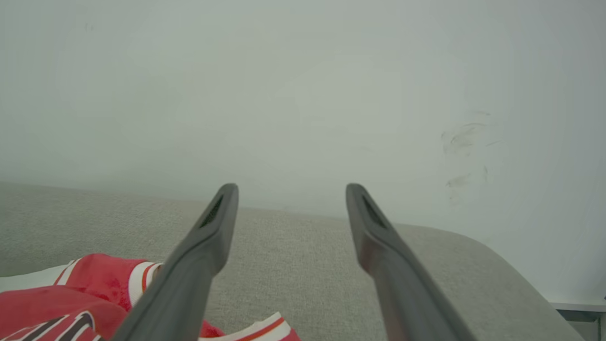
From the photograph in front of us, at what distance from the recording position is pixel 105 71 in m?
0.510

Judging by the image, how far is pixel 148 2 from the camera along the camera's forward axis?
0.470 metres

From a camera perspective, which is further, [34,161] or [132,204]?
[34,161]

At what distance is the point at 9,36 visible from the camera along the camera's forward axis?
486mm

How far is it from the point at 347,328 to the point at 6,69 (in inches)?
31.39

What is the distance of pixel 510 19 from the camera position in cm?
47.6

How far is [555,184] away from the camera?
58.0 cm

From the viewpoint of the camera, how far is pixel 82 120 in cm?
54.4

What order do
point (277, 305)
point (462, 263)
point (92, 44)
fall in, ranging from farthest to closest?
point (92, 44)
point (462, 263)
point (277, 305)

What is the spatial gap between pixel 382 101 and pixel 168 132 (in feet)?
1.425

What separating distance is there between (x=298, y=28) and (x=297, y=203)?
0.347 metres

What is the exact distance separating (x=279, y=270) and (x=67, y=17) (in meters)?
0.611

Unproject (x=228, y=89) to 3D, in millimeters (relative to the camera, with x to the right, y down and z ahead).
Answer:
(-145, -157, 521)

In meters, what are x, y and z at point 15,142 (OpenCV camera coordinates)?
(-0.663, -0.065, 0.564)

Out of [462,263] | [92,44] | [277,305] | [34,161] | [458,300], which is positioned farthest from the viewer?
[34,161]

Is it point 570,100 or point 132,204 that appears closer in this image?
point 132,204

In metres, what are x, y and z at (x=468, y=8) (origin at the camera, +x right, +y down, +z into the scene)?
(0.284, -0.279, 0.471)

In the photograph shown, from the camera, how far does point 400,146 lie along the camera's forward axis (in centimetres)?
55.6

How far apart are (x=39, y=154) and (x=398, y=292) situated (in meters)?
0.810

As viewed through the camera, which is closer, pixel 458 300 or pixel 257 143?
pixel 458 300

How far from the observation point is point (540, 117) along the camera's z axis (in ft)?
1.746

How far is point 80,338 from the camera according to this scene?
0.414 feet

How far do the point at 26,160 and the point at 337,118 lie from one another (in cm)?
72.0
